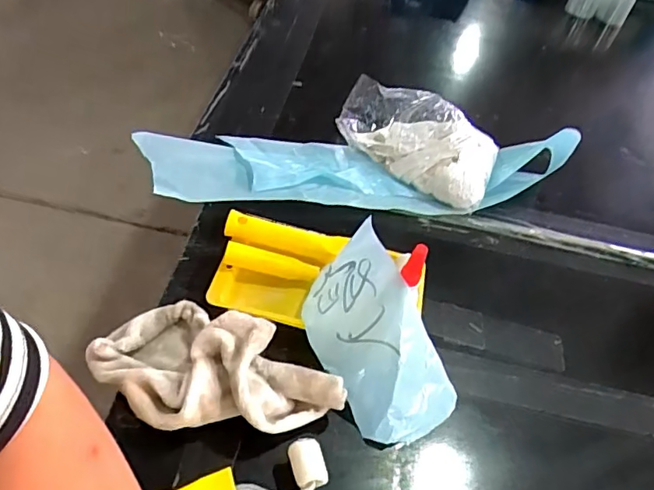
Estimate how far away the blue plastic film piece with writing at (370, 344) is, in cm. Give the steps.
Opposite edges: (331, 262), (430, 433)
True size ≈ 17.5 cm
Apparent size = sqrt((430 - 331)^2 + (433 - 262)^2) = 198 px
Focal length ≈ 530 px
Distance from the camera = focal length * true size / apparent size = 530 * 17.5 / 198 = 46.8 cm
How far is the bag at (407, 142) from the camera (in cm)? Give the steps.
Opposite edges: (346, 97), (489, 179)
True size ≈ 21.0 cm
Apparent size = sqrt((489 - 346)^2 + (179 - 97)^2) = 165 px
Distance from the camera = focal length * true size / apparent size = 530 * 21.0 / 165 = 67.5 cm
